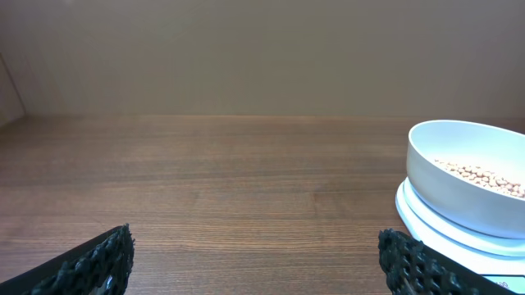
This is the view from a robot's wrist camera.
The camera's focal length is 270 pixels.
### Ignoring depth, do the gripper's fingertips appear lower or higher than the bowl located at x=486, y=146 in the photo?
Lower.

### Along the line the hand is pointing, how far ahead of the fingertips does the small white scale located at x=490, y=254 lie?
0.118 meters.

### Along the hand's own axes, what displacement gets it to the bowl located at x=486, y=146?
0.291 meters to the right, 0.077 meters down and 0.240 meters forward.

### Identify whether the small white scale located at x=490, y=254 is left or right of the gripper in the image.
Right.

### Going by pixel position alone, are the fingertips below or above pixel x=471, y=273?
Above.

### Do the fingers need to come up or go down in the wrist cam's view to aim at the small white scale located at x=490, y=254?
Down.

